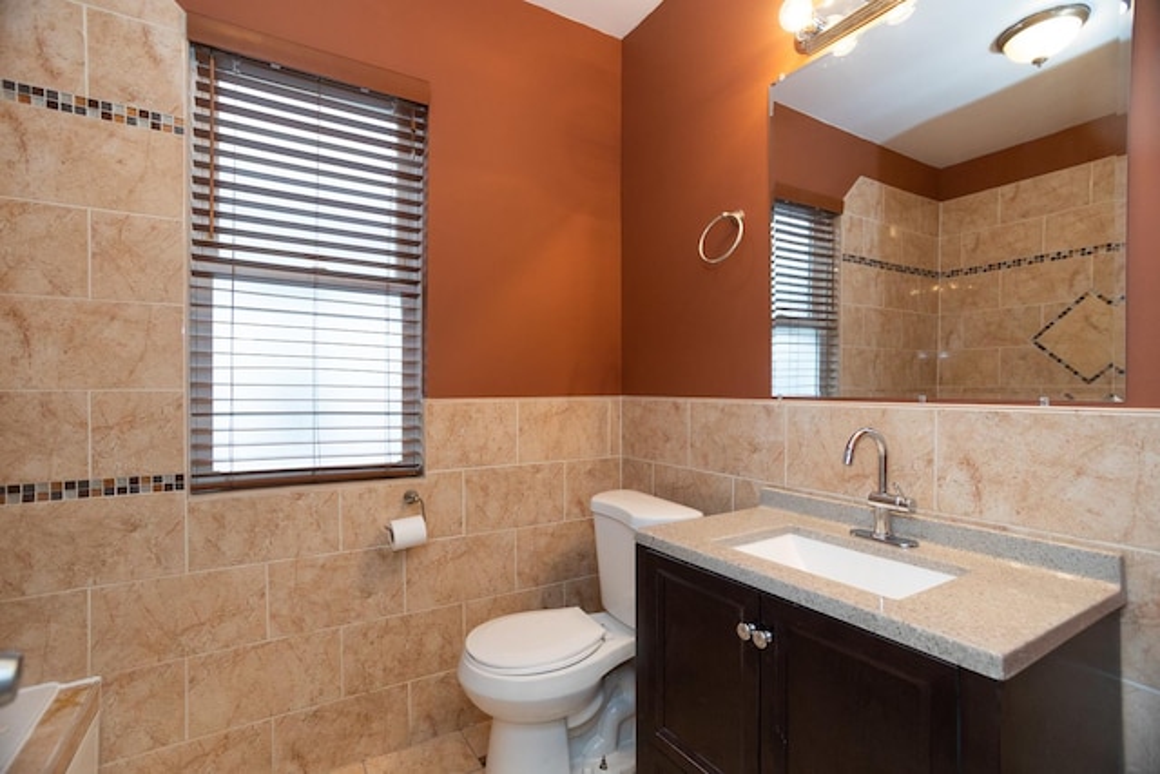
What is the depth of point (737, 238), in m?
1.871
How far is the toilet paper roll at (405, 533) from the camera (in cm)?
182.2
